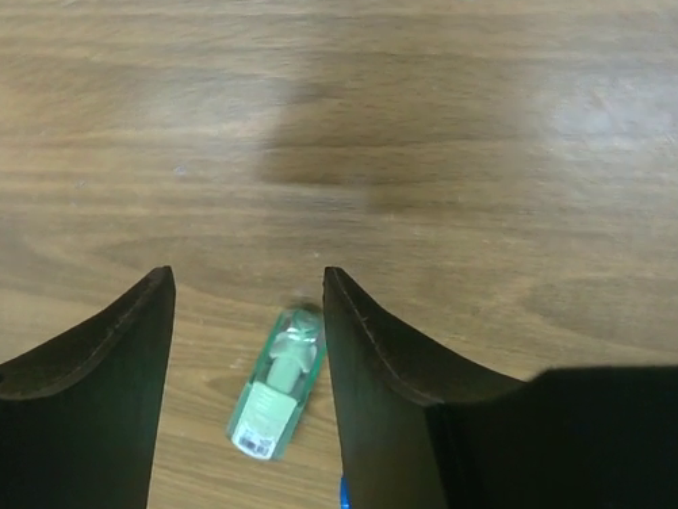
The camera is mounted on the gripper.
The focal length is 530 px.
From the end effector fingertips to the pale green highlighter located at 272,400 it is 3 inches.
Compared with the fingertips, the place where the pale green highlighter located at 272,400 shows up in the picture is lower.
